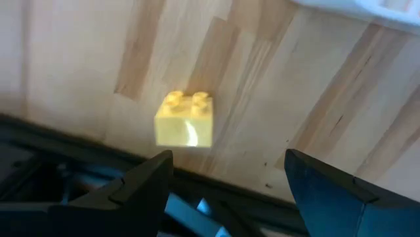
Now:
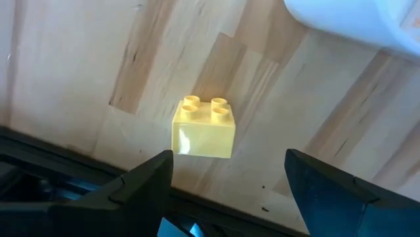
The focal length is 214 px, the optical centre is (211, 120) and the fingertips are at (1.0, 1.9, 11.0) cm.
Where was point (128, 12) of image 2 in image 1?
[125, 4]
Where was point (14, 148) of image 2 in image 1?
[33, 138]
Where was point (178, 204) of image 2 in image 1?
[185, 183]
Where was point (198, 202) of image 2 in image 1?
[205, 181]
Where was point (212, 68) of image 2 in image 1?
[209, 52]
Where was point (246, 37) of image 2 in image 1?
[239, 17]
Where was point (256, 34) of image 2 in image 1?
[249, 14]
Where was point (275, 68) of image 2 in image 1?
[269, 47]
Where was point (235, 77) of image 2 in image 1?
[230, 59]
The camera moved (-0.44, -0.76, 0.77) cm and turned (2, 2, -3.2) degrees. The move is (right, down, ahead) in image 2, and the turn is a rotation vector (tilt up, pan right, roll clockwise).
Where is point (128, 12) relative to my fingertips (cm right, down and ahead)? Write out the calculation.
In image 1: (125, 4)
Lens distortion: small
Corrected for the turn = (125, 4) rotated by (-2, -2, 3.2) degrees = (124, 7)
Shift in y = 7 - 12 = -5 px, too small to triangulate
Depth by eye ≈ 11.3 cm
Right of the camera ≈ -4.5 cm
Down from the camera ≈ -5.8 cm
From the fingertips = (right, down, depth) - fingertips = (-4.5, -5.8, 11.3) - (1.0, 1.9, 11.0) = (-5.5, -7.7, 0.3) cm
If I closed now, would that point be between the fingertips? no
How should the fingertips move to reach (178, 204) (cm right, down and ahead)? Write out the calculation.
In image 1: (185, 183)
Lens distortion: small
Corrected for the turn = (185, 183) rotated by (-2, -2, 3.2) degrees = (173, 190)
Shift in y = 190 - 204 = -14 px
Pixels from centre = 190 - 120 = 70 px
Depth = (focal length · move down - pixels from centre · move ahead) / shift = (214 · (-0.76) - 70 · 0.77) / (-14) = (-162.64 - 53.9) / (-14) = -216.54 / (-14) = 15.5 cm
Right of the camera = (x - centre x) · depth / focal length = (178 - 211) · 15.5 / 214 = -2.4 cm
Down from the camera = (y - centre y) · depth / focal length = (204 - 120) · 15.5 / 214 = 6.1 cm
From the fingertips = (right, down, depth) - fingertips = (-2.4, 6.1, 15.5) - (1.0, 1.9, 11.0) = (-3.4, 4.2, 4.5) cm
If I closed now, would that point be between the fingertips? no
